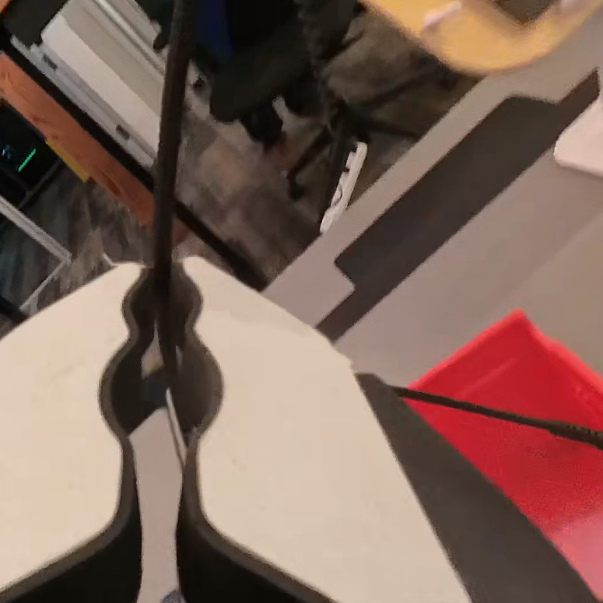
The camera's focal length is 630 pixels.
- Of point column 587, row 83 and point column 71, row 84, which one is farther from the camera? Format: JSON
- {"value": "point column 71, row 84"}
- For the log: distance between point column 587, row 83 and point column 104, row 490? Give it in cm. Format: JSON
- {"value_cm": 69.8}
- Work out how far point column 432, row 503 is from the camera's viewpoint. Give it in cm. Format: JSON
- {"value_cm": 7.8}
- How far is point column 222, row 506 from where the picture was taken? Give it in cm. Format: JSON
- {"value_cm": 7.3}
